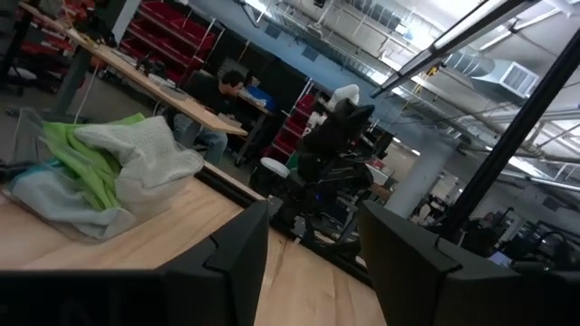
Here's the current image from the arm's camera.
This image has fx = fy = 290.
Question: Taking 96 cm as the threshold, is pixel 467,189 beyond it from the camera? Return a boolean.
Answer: false

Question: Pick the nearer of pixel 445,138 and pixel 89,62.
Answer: pixel 89,62

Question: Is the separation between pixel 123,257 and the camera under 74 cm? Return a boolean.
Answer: true

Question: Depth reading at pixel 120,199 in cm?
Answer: roughly 40.7 cm

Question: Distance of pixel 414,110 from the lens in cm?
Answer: roughly 496.5 cm

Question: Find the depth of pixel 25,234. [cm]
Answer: roughly 32.9 cm

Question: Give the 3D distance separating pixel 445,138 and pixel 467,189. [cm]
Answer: roughly 475.1 cm

